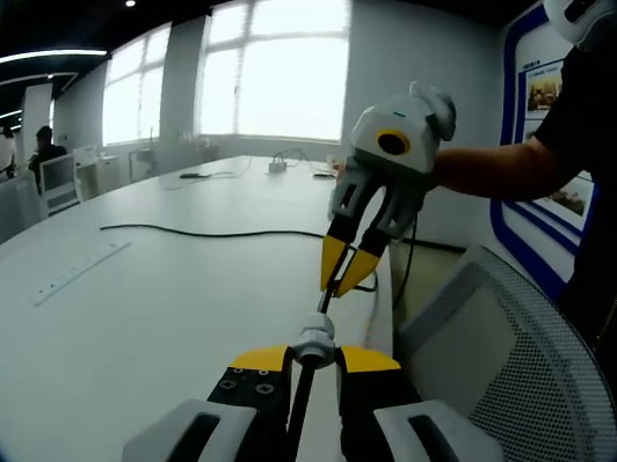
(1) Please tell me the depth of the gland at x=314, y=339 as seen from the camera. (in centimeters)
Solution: 11.7 centimeters
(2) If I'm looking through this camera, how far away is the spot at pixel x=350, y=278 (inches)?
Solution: 8.0 inches
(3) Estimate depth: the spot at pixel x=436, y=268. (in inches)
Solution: 82.7 inches
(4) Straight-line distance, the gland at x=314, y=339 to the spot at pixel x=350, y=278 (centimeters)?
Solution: 9.3 centimeters
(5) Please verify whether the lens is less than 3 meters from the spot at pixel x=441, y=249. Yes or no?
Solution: yes
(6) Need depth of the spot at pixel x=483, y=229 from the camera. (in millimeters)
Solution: 2018 millimeters
